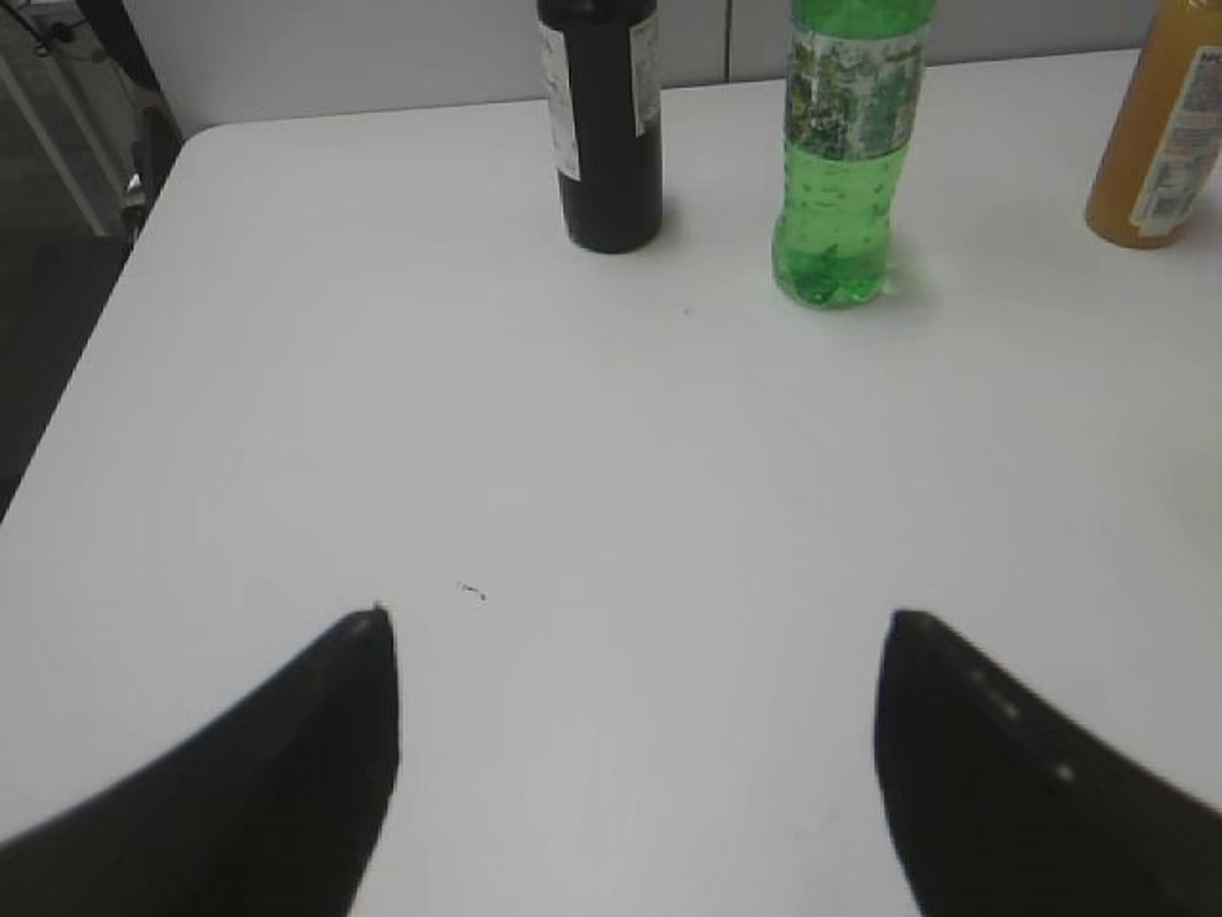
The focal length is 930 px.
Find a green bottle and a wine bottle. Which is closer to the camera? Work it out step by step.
Green bottle: pixel (860, 48), depth: about 37.8 cm
Wine bottle: pixel (600, 42), depth: about 43.4 cm
Depths: 37.8 < 43.4
Answer: green bottle
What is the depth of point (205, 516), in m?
0.399
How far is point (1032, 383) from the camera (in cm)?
44.0
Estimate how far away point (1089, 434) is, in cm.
41.9
